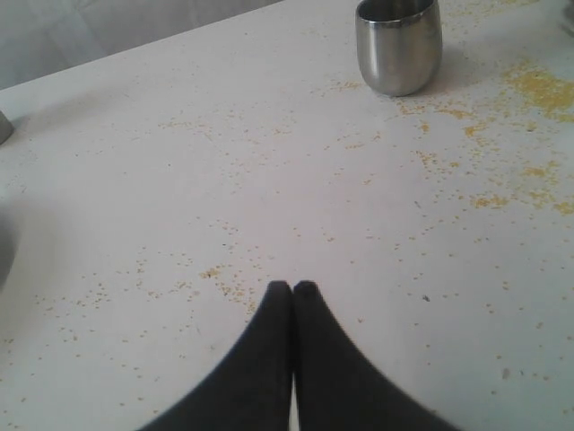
what's the real distance the point at (91, 220) to the point at (569, 53)
No need to be exact.
44 cm

90 cm — is the point at (569, 53) closer than that to the camera? (yes/no)
Yes

Let me know the depth of the point at (91, 220). No need to be exact.
39 cm

Pick the nearer of the point at (133, 362) and the point at (518, 359).
The point at (518, 359)

